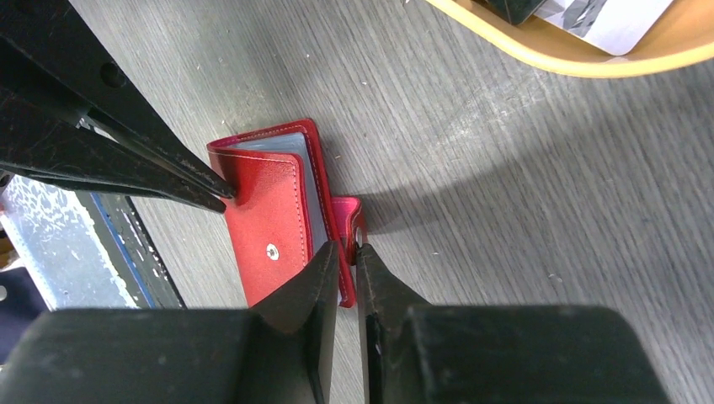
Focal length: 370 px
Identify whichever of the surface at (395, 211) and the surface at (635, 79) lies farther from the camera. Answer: The surface at (395, 211) lies farther out.
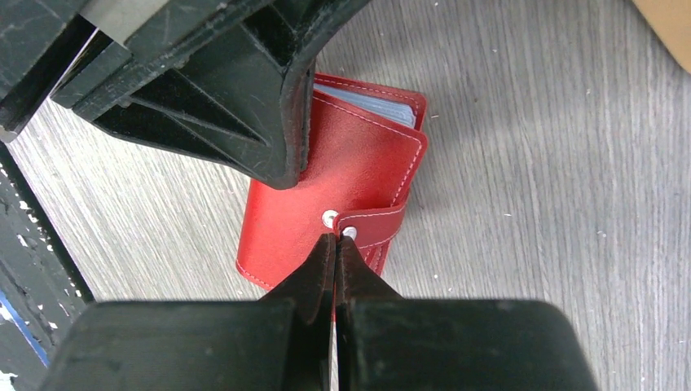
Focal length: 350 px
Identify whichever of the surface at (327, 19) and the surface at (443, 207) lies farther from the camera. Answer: The surface at (443, 207) lies farther out.
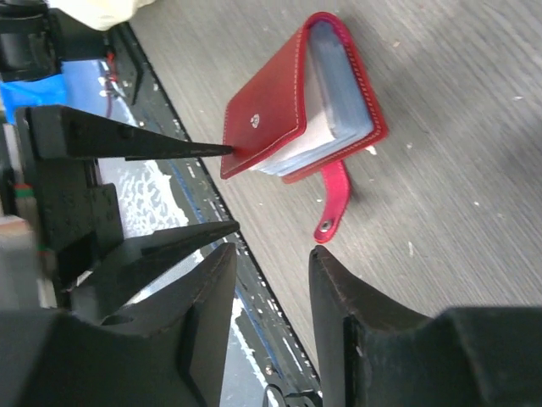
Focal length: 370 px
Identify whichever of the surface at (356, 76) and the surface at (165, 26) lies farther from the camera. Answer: The surface at (165, 26) lies farther out.
